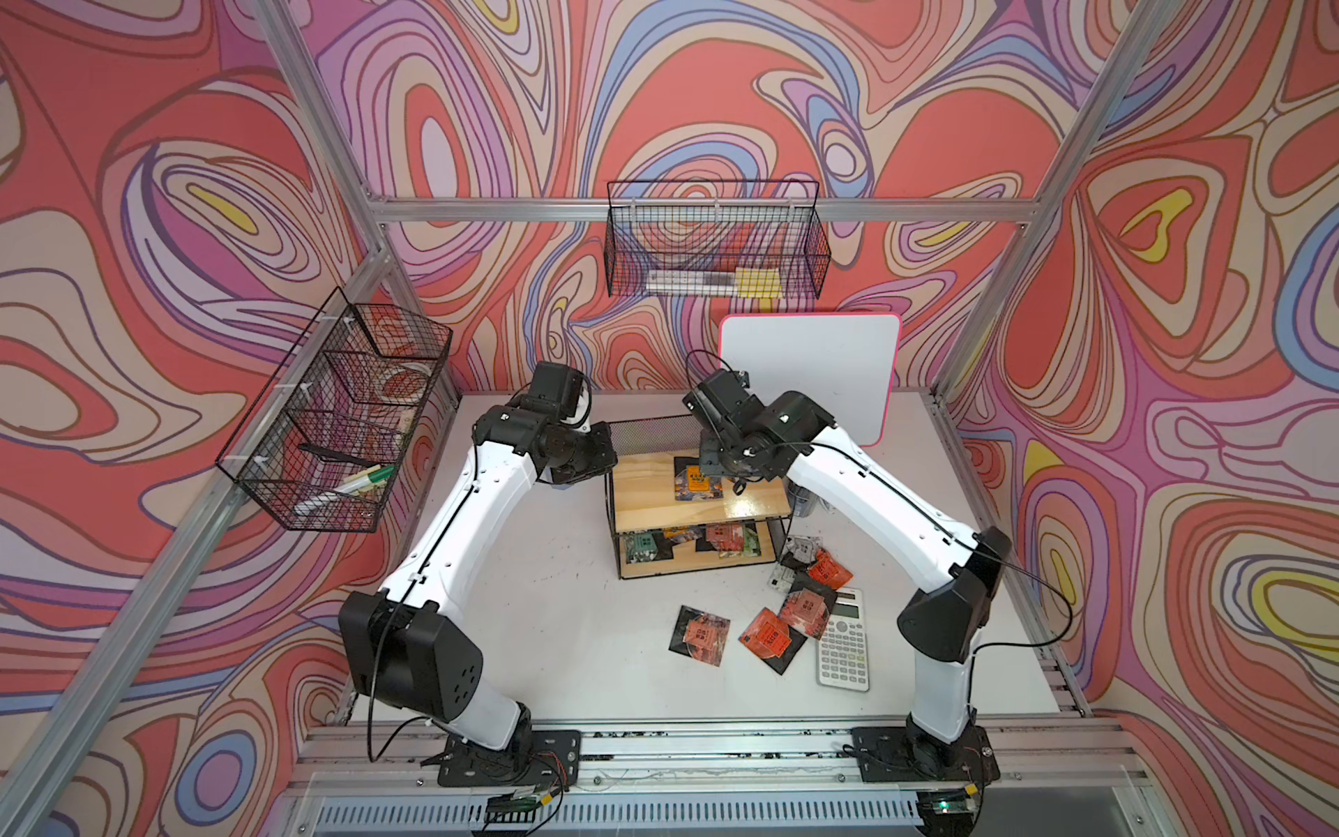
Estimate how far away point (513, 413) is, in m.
0.565
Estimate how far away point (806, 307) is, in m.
1.099
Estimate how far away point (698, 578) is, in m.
0.934
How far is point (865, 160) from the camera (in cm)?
87.7
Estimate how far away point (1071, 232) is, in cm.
85.7
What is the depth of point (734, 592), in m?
0.917
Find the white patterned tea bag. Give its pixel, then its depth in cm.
(803, 548), 93.9 cm
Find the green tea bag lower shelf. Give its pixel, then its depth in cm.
(639, 548), 94.5 cm
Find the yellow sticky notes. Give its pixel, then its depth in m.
(750, 277), 0.924 m
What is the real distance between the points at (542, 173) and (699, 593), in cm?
78.9
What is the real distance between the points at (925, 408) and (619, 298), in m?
0.749
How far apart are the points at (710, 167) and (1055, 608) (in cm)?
98.5
